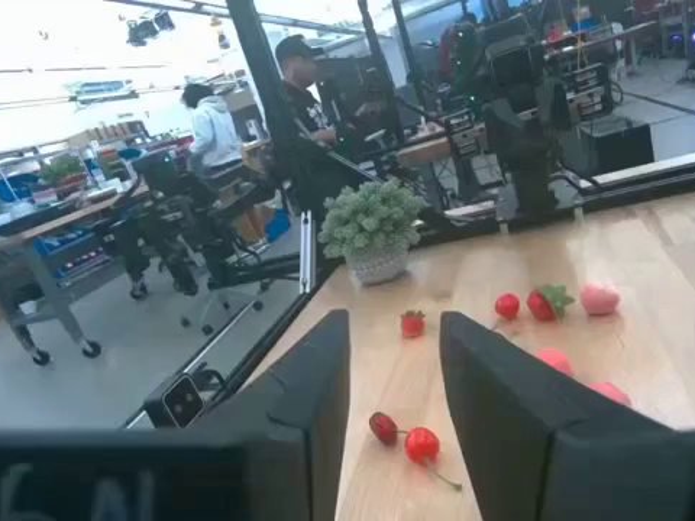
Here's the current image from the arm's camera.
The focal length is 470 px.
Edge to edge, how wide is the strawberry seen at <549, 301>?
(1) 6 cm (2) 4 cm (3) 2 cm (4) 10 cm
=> 2
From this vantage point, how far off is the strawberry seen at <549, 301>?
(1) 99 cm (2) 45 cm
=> 2
